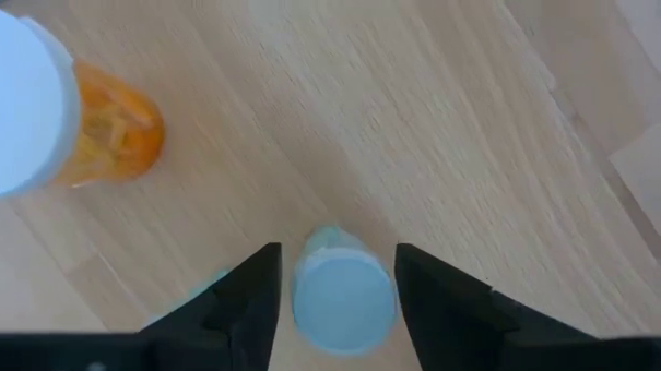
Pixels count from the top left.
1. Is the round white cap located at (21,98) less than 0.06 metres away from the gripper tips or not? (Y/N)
N
